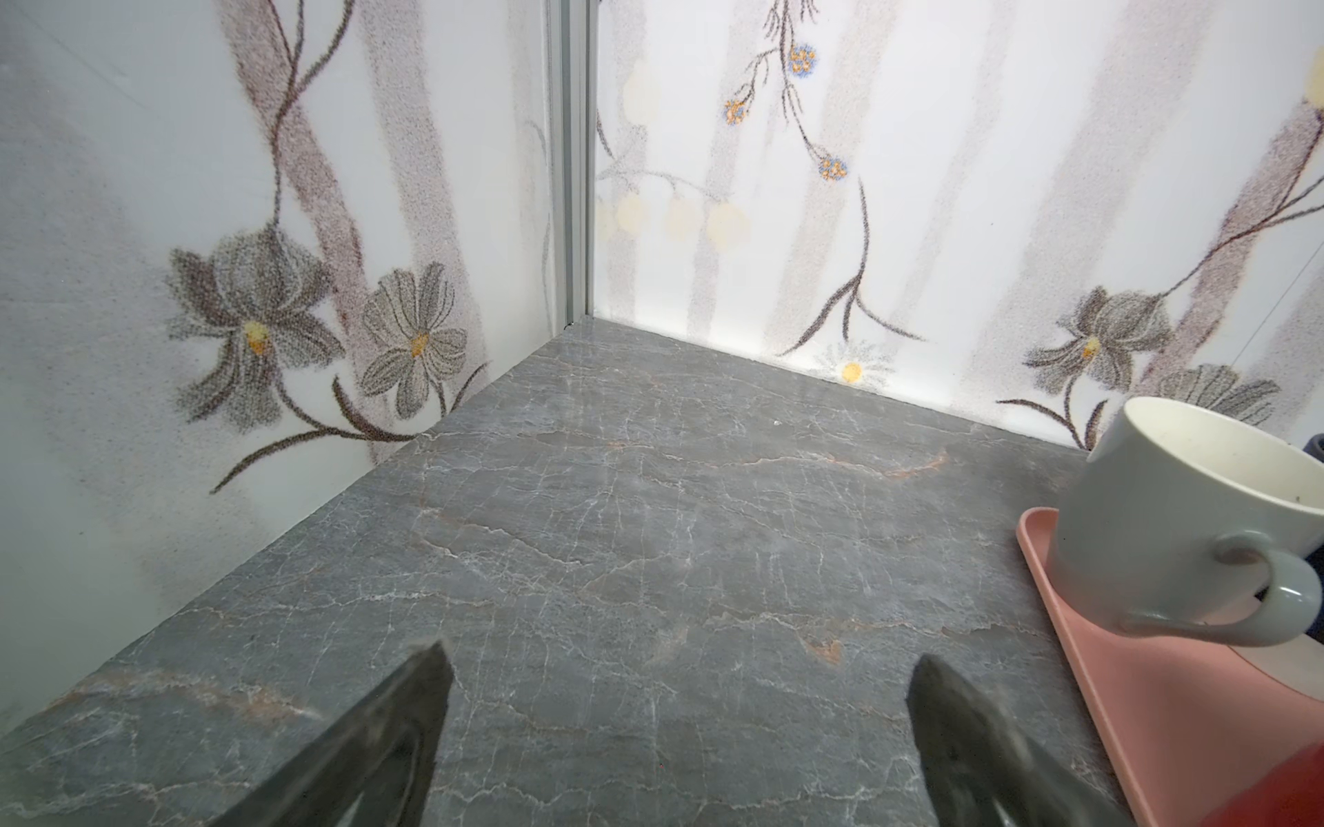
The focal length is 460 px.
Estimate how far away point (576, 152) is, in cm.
45.2
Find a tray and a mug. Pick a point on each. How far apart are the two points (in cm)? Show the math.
Tray: pixel (1197, 721), depth ≈ 21.3 cm
Mug: pixel (1193, 506), depth ≈ 19.6 cm
Difference across the image ≈ 9.9 cm
Depth difference = 21.3 − 19.6 = 1.7 cm
Straight-line distance = √(difference across the image² + depth difference²) = √(9.9² + 1.7²) = 10.0 cm
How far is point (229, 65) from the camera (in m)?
0.21
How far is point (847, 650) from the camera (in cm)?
22.7
